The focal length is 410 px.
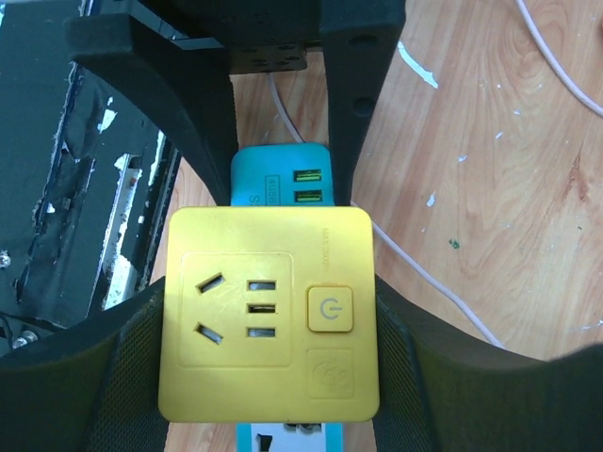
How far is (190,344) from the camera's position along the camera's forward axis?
106 millimetres

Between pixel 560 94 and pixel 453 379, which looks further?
pixel 560 94

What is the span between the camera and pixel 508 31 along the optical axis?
0.204 m

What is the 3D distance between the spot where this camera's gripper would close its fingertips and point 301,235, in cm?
4.0

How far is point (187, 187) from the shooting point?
226 millimetres

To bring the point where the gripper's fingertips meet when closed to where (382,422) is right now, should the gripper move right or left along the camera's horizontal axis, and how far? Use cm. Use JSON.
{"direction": "right", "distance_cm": 3.1}

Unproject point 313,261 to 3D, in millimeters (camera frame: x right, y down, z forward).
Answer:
(3, 10, 112)

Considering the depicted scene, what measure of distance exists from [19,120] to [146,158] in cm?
8.3

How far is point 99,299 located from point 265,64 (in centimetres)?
16.5

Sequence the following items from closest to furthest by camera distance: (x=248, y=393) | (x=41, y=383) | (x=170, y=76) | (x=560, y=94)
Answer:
(x=41, y=383)
(x=248, y=393)
(x=170, y=76)
(x=560, y=94)

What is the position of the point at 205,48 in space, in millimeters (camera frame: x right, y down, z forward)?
(-36, -66, 149)

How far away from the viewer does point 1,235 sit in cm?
23.6

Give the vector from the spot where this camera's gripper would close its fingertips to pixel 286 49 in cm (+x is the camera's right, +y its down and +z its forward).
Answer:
(0.4, -8.8, 1.0)

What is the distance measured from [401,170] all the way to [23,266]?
0.739ft

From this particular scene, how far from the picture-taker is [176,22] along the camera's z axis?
13.6 centimetres

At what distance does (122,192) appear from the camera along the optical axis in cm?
23.1

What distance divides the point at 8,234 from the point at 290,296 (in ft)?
0.704

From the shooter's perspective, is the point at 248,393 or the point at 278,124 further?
the point at 278,124

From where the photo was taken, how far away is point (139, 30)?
0.369 ft

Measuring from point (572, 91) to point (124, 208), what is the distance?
243 mm

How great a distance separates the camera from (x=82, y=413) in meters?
0.069

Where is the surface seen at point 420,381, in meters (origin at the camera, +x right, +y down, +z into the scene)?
(0.022, 0.029, 0.076)

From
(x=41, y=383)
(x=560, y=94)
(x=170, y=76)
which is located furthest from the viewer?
(x=560, y=94)

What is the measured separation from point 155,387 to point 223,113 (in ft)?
0.402

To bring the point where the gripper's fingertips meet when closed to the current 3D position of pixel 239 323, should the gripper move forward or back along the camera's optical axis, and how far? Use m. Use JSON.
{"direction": "back", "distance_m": 0.041}

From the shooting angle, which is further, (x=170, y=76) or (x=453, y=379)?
(x=170, y=76)

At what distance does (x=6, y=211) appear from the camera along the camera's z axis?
9.28 inches
